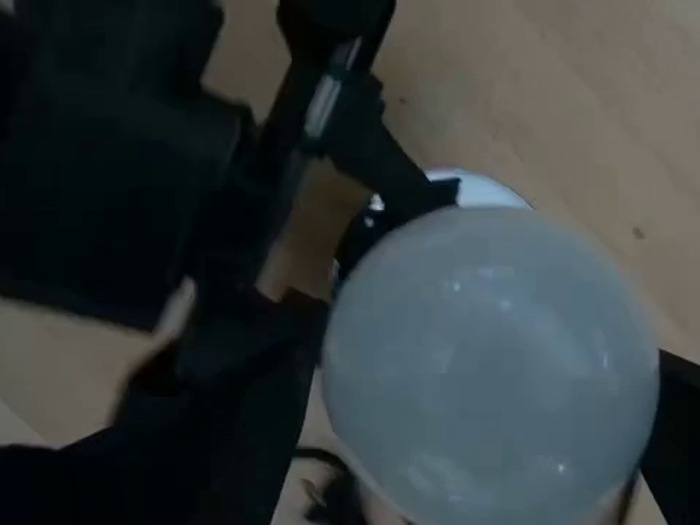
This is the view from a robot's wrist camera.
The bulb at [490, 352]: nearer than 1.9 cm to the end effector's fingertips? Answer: no
